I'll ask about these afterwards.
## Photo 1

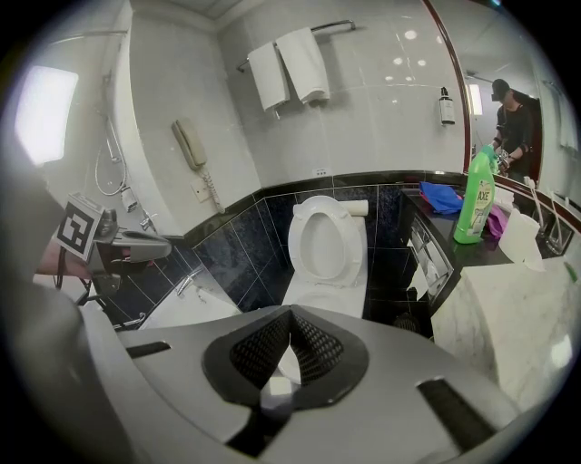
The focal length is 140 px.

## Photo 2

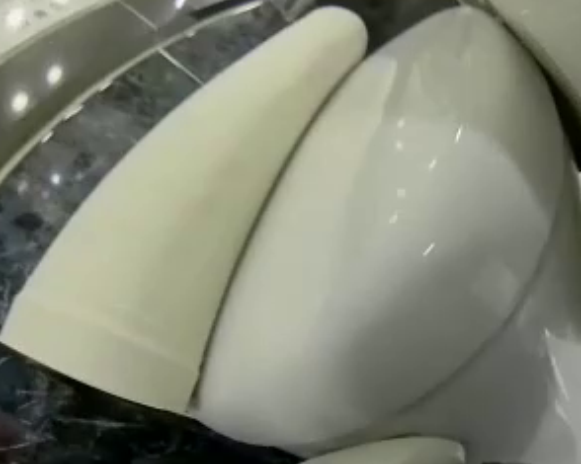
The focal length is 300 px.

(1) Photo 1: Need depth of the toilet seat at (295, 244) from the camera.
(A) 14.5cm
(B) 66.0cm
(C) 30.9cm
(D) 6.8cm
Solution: B
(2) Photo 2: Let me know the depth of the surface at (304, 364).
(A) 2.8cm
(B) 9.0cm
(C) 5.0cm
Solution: B
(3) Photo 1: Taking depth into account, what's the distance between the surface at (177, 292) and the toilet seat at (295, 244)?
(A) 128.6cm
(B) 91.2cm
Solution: B
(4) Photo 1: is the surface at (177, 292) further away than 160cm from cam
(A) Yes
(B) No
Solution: B
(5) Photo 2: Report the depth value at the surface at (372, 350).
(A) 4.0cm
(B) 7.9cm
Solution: B
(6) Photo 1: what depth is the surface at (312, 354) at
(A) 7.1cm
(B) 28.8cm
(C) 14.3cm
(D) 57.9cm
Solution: A
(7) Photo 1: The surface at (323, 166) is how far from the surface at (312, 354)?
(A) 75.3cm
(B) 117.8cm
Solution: A
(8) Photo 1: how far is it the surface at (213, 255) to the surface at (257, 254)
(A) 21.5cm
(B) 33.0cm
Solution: B
